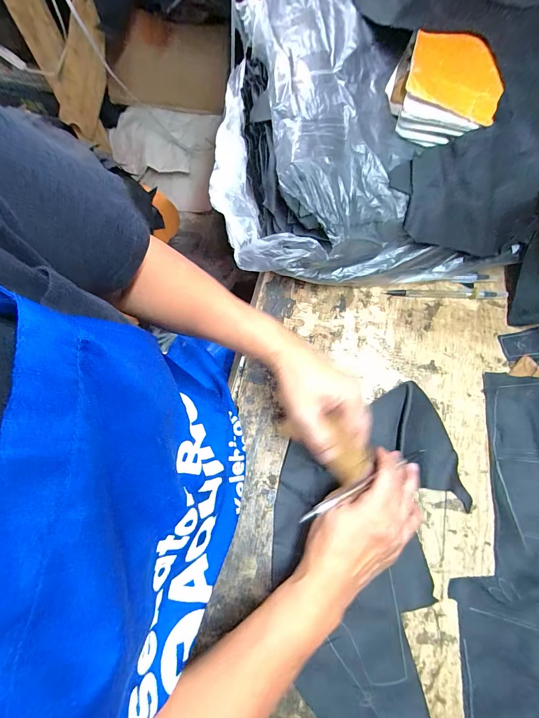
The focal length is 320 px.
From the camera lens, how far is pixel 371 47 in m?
0.374

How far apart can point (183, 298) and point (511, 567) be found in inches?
16.26

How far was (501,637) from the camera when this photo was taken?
11.73 inches

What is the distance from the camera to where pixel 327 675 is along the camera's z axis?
0.289 meters

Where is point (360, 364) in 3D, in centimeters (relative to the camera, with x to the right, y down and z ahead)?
(11.0, 0.7, 38.7)

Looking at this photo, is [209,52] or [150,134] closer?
[209,52]

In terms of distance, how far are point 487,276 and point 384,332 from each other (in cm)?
15.9

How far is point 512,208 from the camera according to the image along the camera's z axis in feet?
1.153

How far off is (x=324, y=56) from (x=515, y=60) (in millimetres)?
204

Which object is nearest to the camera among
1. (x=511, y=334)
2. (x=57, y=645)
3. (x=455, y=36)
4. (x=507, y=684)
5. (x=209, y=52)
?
(x=57, y=645)

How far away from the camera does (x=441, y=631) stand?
30.3 cm

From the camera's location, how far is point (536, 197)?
0.344 m

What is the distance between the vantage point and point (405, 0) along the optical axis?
34.5 centimetres

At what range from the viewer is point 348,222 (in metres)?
0.355

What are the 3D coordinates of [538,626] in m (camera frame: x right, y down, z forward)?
(0.250, 0.249, 0.299)

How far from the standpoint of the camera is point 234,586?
31.3 cm

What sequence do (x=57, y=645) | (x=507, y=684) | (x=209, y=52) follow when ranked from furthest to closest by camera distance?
(x=209, y=52) → (x=507, y=684) → (x=57, y=645)

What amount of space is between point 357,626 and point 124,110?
4.408 feet

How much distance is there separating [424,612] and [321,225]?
401mm

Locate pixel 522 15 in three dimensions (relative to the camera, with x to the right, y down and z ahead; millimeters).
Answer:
(277, -377, 352)

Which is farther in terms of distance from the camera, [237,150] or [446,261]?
[237,150]

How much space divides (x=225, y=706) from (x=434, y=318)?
0.419 metres

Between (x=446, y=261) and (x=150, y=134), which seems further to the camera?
(x=150, y=134)
